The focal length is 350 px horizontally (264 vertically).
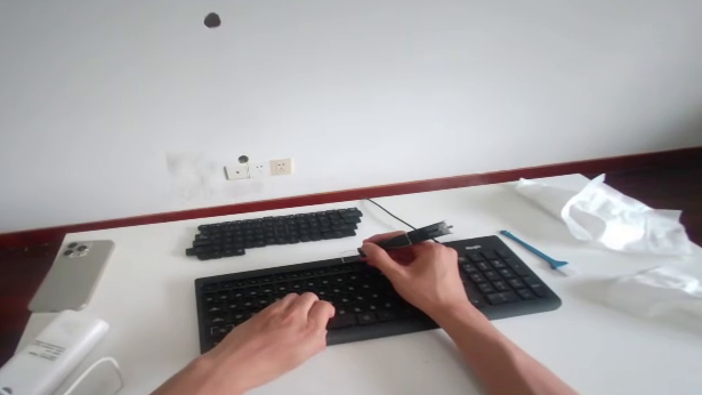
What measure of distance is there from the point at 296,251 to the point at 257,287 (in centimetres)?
9.6

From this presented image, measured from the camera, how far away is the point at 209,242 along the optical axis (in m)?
0.50

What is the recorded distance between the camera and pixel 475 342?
34.4 centimetres

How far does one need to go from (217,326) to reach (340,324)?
0.15 meters

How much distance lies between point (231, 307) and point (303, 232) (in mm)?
192

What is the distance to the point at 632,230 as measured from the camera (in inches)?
23.53

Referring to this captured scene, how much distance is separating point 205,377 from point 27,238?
175.3cm

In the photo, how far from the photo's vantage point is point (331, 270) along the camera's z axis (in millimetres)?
468

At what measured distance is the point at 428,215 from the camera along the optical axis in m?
0.60

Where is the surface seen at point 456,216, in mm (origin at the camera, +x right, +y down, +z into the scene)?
(158, 44, 605)

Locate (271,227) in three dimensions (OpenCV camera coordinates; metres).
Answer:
(-0.124, 0.060, 0.543)

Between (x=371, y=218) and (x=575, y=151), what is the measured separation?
1527mm

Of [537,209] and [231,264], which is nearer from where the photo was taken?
[231,264]

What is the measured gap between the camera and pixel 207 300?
1.323 ft

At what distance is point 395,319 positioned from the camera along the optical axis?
40.5 cm

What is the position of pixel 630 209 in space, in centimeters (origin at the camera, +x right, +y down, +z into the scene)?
(40.1, 3.3, 63.6)

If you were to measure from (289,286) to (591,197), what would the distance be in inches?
19.03

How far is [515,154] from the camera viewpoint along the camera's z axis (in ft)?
5.83

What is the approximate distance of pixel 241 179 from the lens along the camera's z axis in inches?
57.23
